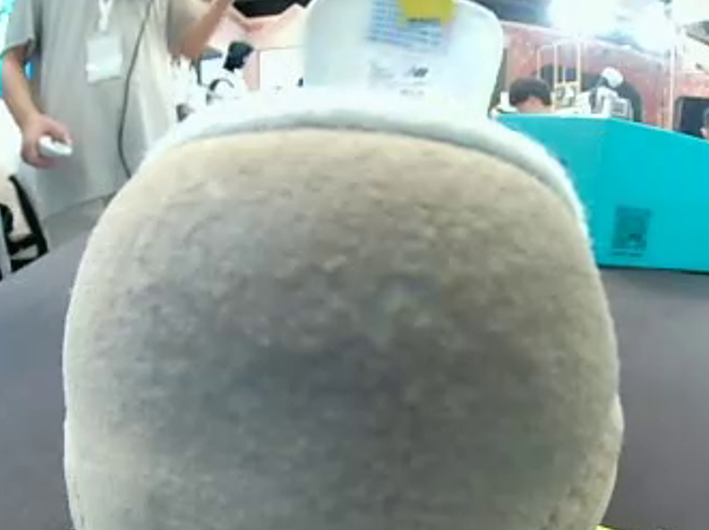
Q1. Which is farther out, the spot at pixel (615, 54) or the spot at pixel (572, 436)?
A1. spot at pixel (615, 54)

Q2. Which of the two, the spot at pixel (523, 101) or the spot at pixel (63, 466), is further from the camera?
A2. spot at pixel (523, 101)

Q3. Which is closest to the camera between the spot at pixel (155, 282) and the spot at pixel (67, 524)?
A3. spot at pixel (155, 282)

Q4. Could you estimate how far the spot at pixel (656, 432) is from the camera? [centimeters] Just the number.
A4. 16.0

